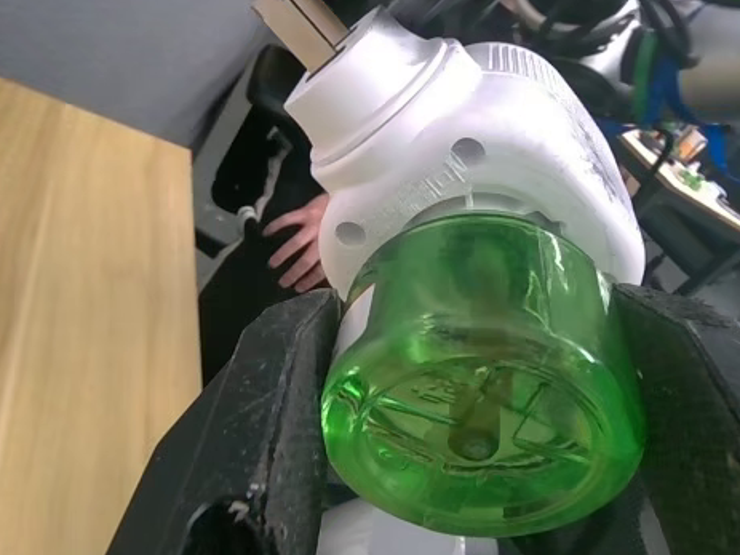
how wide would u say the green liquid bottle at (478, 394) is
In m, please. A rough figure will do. ~0.04 metres
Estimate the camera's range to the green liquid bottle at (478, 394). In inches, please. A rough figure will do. ~3 inches
